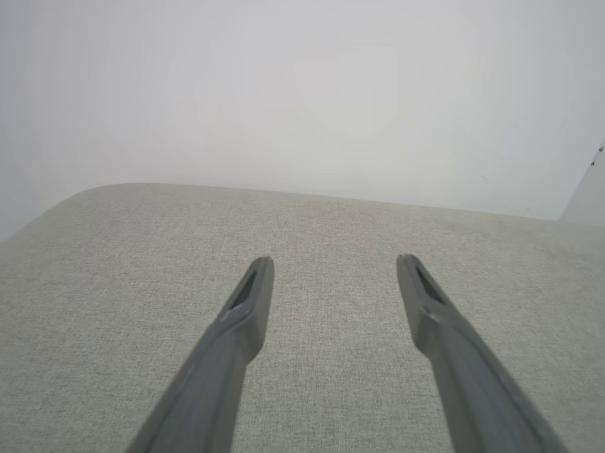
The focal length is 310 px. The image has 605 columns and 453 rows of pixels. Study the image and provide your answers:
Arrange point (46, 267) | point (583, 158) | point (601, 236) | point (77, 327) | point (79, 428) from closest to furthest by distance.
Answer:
point (79, 428) → point (77, 327) → point (46, 267) → point (601, 236) → point (583, 158)

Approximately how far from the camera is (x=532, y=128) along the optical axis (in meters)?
0.616

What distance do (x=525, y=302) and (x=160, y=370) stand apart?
34.2 cm

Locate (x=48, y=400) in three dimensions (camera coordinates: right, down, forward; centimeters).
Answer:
(-16.3, 11.3, 21.4)

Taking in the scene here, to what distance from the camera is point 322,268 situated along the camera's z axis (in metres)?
0.333

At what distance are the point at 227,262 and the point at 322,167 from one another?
38.1cm

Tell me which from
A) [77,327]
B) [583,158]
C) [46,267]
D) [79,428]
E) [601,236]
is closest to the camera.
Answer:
[79,428]

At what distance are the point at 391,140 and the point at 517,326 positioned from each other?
450 mm

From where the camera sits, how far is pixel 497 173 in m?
0.671

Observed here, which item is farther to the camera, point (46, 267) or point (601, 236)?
point (601, 236)

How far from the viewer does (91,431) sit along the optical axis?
0.656 feet

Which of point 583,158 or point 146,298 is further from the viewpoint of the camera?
point 583,158

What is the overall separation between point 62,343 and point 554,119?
87.0 centimetres

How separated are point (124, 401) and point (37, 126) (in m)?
0.622

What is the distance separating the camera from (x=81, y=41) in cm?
53.7

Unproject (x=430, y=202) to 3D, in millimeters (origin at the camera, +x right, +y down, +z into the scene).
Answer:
(302, -57, 707)

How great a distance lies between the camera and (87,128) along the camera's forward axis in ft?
2.013

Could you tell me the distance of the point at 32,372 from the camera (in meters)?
0.230

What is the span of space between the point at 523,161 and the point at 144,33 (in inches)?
31.44

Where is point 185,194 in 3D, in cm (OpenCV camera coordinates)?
(-17.4, -5.0, 48.7)

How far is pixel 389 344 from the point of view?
0.256 meters

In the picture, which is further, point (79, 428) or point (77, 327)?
point (77, 327)

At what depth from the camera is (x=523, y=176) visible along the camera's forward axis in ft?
2.212
